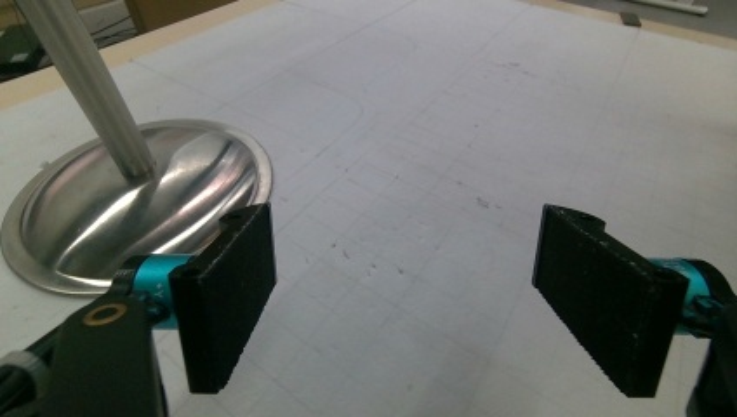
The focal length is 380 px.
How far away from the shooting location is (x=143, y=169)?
21.8 centimetres

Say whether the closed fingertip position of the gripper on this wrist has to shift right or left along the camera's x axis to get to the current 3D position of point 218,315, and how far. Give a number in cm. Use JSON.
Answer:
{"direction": "left", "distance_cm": 3.9}

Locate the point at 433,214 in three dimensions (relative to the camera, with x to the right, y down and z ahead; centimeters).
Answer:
(3.9, 0.4, 22.8)

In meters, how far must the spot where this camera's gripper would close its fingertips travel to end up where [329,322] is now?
0.085

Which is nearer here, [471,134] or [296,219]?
[296,219]

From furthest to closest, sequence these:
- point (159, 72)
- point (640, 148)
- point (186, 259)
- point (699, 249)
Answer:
point (159, 72)
point (640, 148)
point (699, 249)
point (186, 259)

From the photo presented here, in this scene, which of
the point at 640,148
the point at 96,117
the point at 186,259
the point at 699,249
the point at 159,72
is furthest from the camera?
the point at 159,72

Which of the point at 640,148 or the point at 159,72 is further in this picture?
the point at 159,72

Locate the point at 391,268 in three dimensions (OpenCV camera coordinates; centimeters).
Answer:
(1.2, 3.2, 20.1)

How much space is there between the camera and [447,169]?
25.7cm

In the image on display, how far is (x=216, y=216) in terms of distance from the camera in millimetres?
218

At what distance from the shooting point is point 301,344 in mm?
171

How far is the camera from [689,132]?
29.8 centimetres

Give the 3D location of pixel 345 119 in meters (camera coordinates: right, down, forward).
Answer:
(-0.019, -0.070, 0.295)

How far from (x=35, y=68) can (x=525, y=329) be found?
2219 mm

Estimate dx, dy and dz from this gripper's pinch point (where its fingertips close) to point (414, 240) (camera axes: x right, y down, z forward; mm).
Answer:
(16, 11, 100)

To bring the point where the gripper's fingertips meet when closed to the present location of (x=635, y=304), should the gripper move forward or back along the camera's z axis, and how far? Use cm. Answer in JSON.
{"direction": "back", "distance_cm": 4.5}

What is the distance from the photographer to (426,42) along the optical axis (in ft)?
1.306

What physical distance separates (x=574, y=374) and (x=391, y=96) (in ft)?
0.785

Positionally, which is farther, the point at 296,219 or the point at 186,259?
the point at 296,219

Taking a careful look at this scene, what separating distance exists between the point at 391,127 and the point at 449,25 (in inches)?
8.64

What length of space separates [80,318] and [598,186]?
0.911 ft

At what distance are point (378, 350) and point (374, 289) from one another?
0.032 metres

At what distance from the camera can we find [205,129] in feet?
0.900

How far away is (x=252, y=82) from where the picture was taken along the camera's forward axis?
0.329 meters

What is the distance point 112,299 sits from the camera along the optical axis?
0.068m

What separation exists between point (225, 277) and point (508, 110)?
0.953 ft
